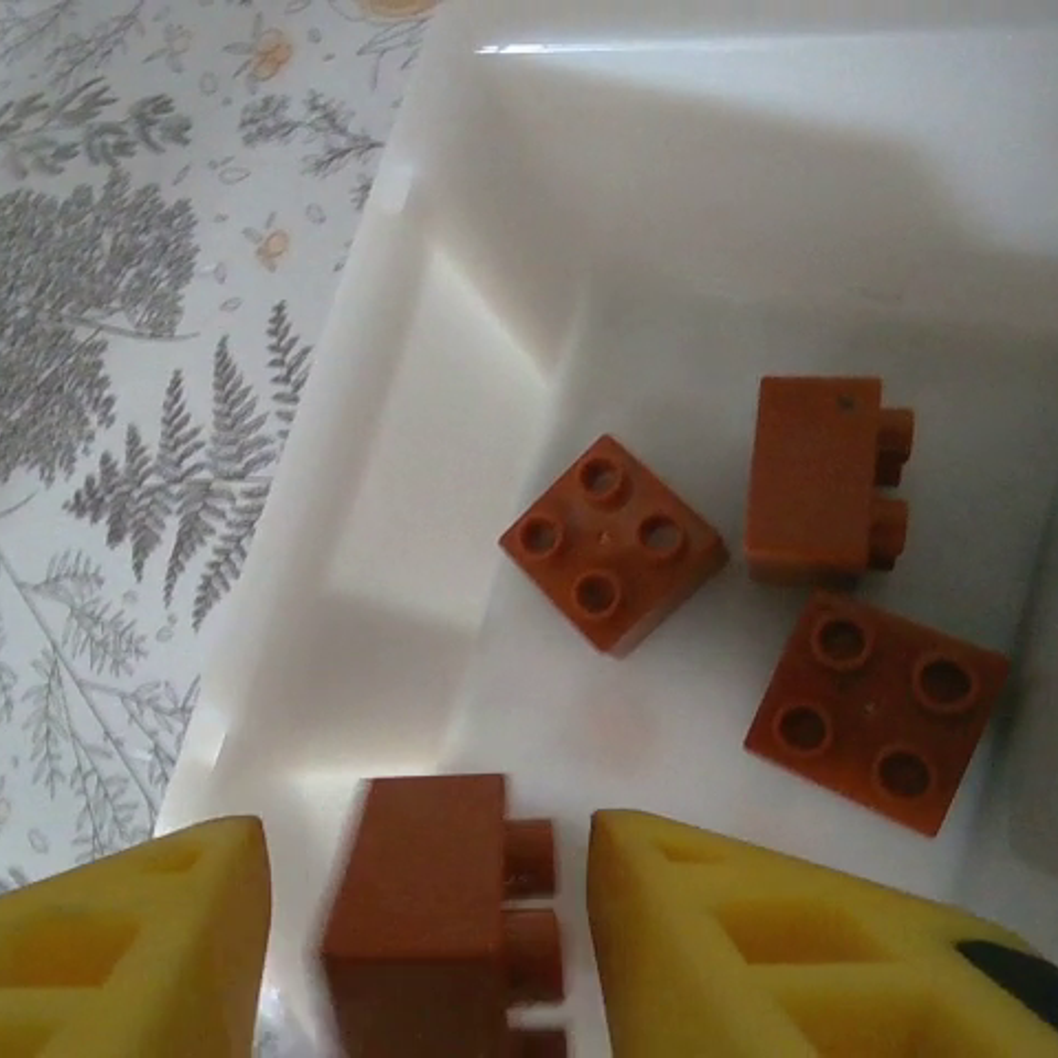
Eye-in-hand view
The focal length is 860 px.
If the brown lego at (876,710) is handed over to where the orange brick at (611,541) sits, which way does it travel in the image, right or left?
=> Left.
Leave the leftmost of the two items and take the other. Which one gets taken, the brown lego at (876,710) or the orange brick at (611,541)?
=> The brown lego.
